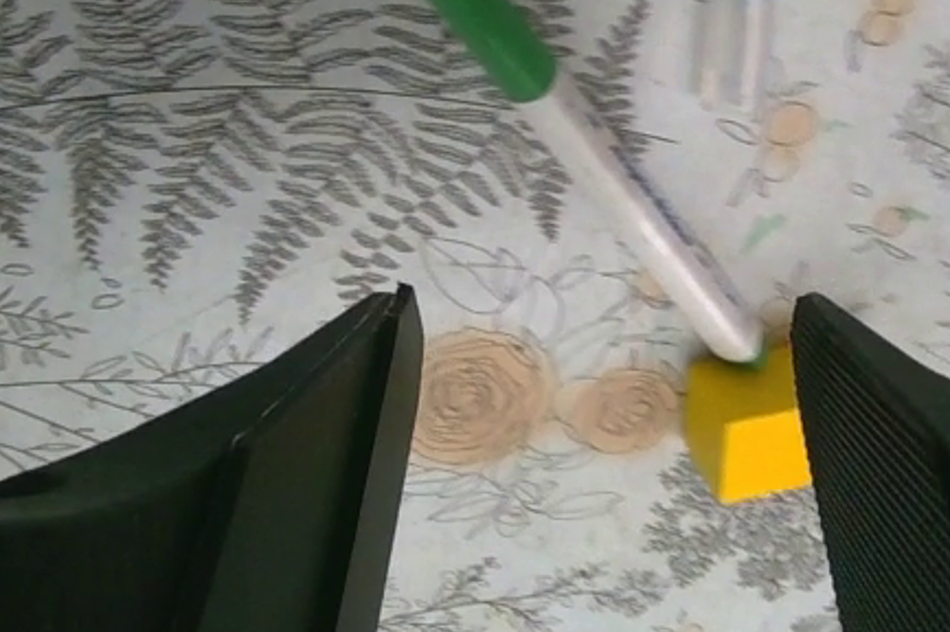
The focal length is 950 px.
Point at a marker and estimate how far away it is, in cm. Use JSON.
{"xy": [483, 18], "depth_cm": 17.8}
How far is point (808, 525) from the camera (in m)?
0.276
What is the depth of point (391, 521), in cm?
13.3
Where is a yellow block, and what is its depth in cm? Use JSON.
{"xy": [742, 424], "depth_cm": 21.8}
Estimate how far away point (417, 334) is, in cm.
15.3
